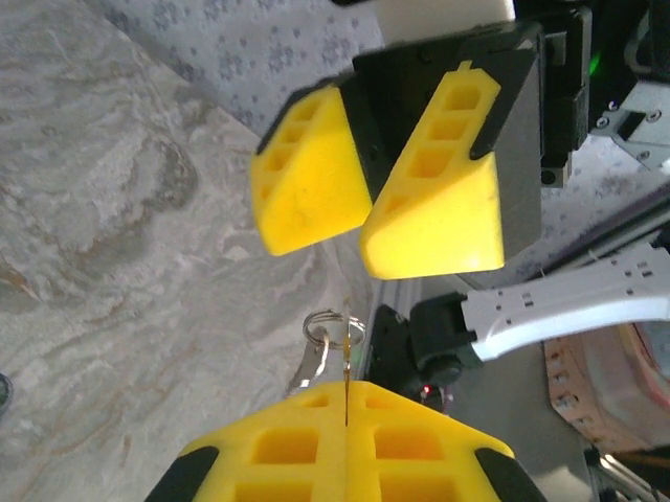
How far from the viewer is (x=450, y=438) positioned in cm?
6.6

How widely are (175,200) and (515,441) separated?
1.986ft

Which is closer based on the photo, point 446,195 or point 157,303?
point 446,195

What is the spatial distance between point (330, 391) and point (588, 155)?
677mm

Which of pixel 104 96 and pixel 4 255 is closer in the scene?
pixel 4 255

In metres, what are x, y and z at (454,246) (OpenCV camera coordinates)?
(0.029, -0.001, 0.106)

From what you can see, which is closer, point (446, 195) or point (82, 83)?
point (446, 195)

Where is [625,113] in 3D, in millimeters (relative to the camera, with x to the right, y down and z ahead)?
(140, -68, 199)

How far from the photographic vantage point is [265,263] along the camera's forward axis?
0.52 m

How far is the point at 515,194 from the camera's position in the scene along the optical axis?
0.11m

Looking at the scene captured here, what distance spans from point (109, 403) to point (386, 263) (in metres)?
0.33

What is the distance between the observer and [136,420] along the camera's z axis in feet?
1.11

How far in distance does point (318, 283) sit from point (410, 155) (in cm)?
45.5

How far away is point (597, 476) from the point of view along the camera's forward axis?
2.319 feet

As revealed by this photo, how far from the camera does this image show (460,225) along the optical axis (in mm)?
102

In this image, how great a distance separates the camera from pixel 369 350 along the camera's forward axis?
541 mm

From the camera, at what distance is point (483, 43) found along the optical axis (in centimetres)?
12.1

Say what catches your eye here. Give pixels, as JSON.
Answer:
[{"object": "key", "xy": [345, 366]}]
